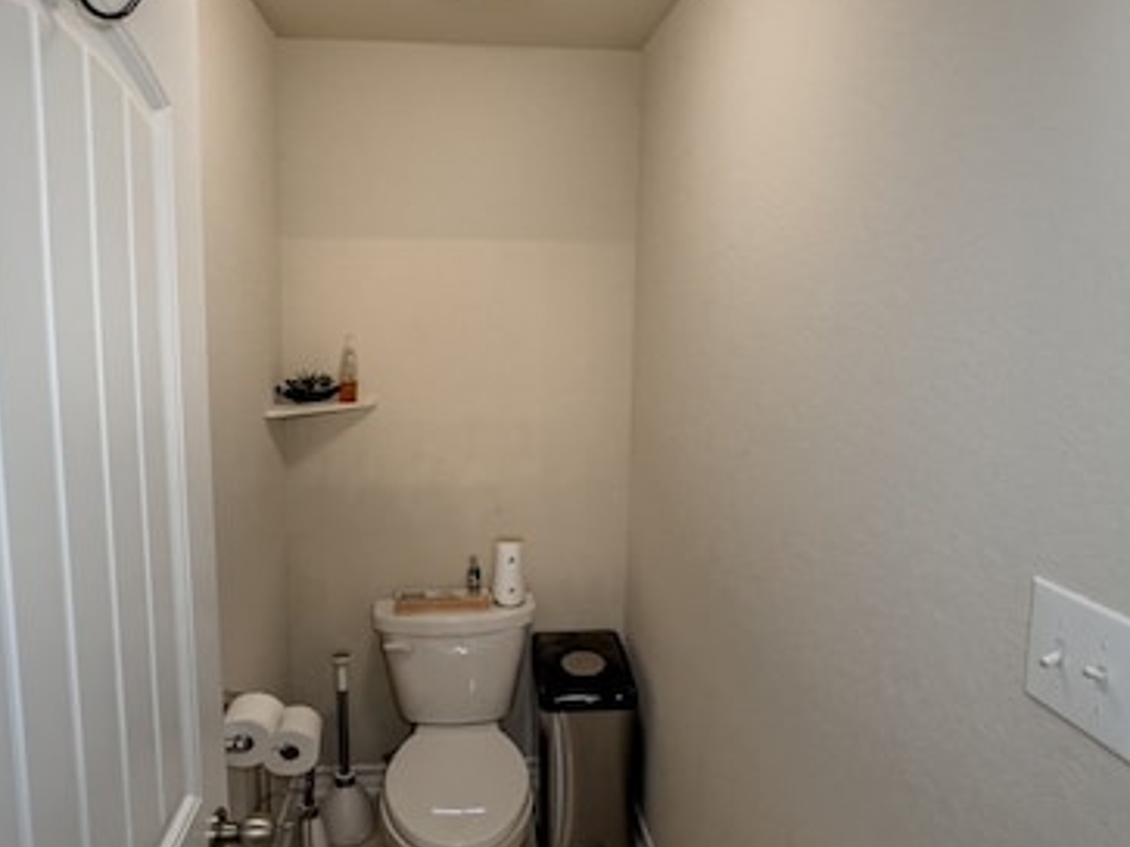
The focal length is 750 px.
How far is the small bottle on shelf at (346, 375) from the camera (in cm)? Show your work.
Edge pixels: (348, 339), (348, 403)
Real span ≈ 18.6 cm
Span in pixels = 403 - 339 = 64 px
Distance from the camera = focal length · real span / span in pixels = 750 · 18.6 / 64 = 218.0 cm
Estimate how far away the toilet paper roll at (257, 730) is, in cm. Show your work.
Edge pixels: (254, 691), (254, 767)
Real span ≈ 14.6 cm
Span in pixels = 767 - 691 = 76 px
Distance from the camera = focal length · real span / span in pixels = 750 · 14.6 / 76 = 144.1 cm
